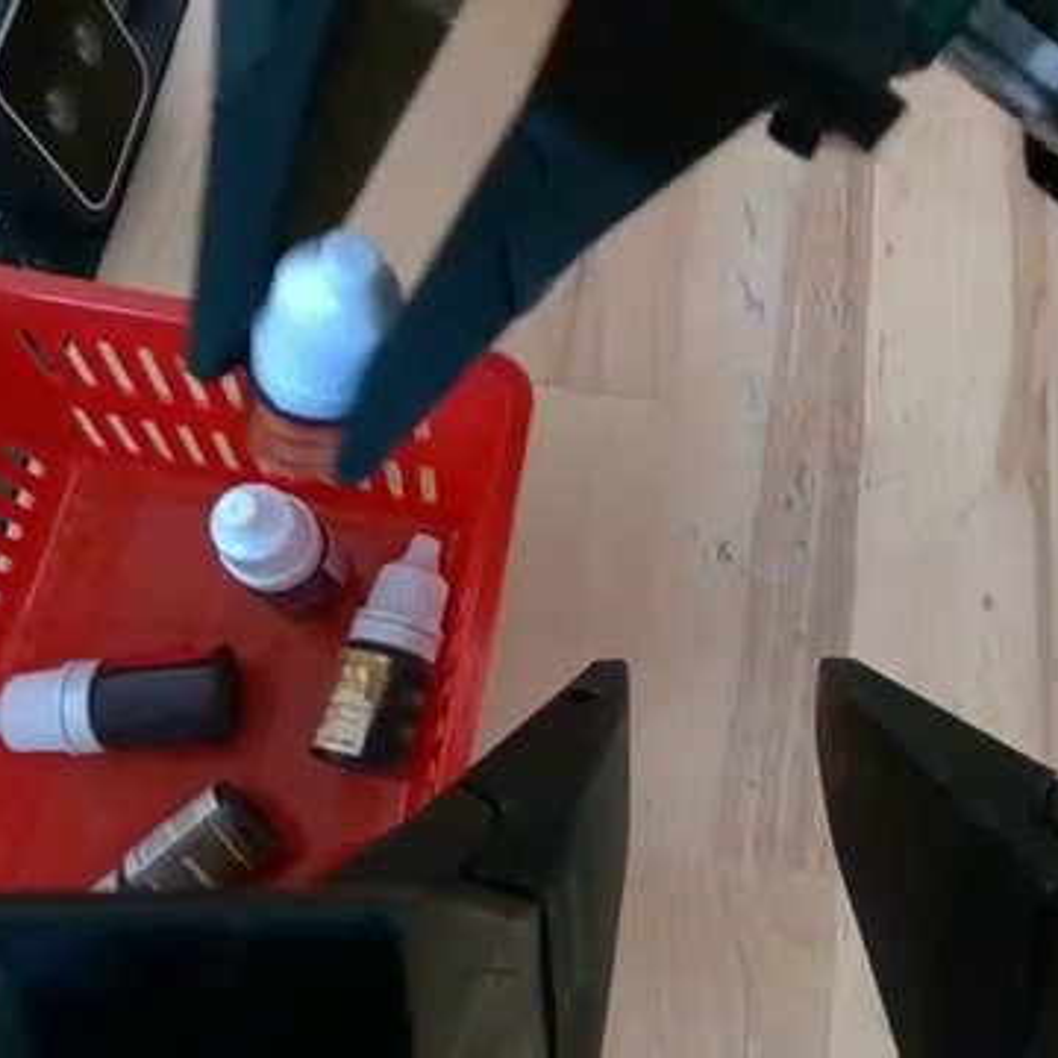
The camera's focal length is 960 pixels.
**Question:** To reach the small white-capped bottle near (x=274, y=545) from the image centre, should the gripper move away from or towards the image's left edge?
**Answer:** Towards

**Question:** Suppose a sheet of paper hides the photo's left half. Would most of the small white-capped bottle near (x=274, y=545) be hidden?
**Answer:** Yes

